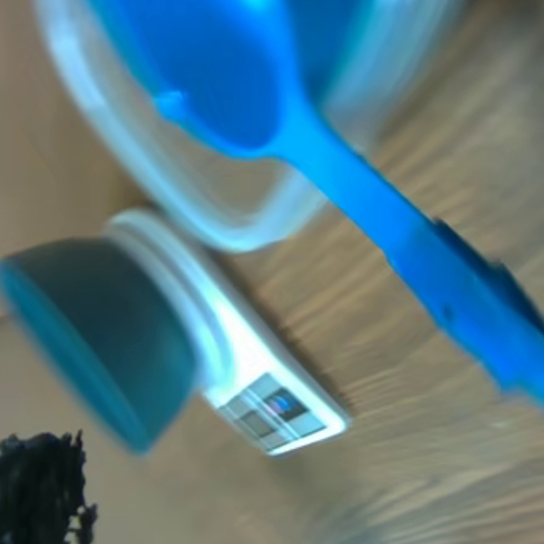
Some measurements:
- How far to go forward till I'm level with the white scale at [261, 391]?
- 0.244 m
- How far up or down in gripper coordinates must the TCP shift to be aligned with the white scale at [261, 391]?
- down by 0.172 m
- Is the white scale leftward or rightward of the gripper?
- left
